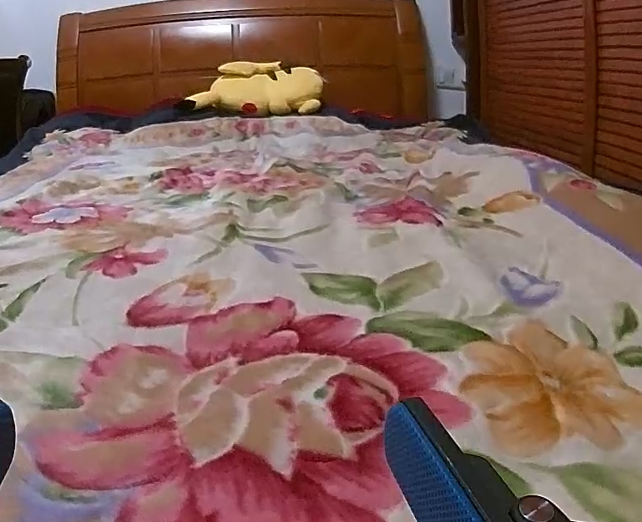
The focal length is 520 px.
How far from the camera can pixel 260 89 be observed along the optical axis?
53.77 inches

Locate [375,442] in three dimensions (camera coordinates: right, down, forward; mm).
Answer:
(25, 75, 211)

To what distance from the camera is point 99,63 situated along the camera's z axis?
1455mm

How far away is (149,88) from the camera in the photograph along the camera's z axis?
4.891 ft

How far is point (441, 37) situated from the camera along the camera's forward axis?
1.677 m

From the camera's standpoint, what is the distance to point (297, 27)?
59.84 inches

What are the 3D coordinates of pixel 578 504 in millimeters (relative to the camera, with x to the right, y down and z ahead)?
(105, 90, 170)

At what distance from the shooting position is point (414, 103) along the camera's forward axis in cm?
160.7

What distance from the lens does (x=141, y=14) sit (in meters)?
1.453

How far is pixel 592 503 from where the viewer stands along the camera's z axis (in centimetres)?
16.9

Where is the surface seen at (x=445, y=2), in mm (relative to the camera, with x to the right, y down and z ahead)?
(475, -881, 1651)

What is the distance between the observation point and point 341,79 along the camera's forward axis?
5.111 feet
